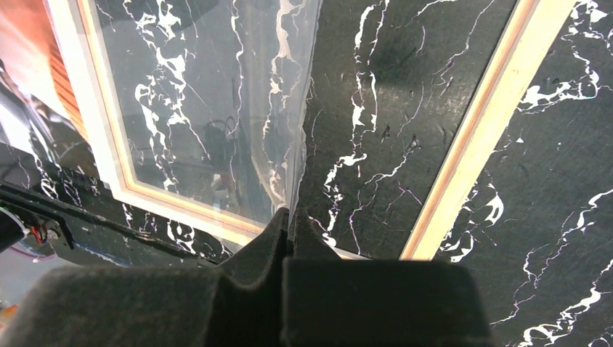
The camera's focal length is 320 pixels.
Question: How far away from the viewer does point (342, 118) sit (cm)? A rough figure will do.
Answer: I'd say 24 centimetres.

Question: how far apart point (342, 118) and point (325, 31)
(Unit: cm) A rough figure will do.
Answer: 6 centimetres or so.

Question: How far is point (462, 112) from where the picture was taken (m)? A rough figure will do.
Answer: Point (462, 112) sits about 0.21 metres away.

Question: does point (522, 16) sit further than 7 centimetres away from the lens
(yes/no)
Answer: Yes

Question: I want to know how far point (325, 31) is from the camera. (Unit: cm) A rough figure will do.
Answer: 21 centimetres, roughly.

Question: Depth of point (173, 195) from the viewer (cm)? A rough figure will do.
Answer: About 35 centimetres from the camera.

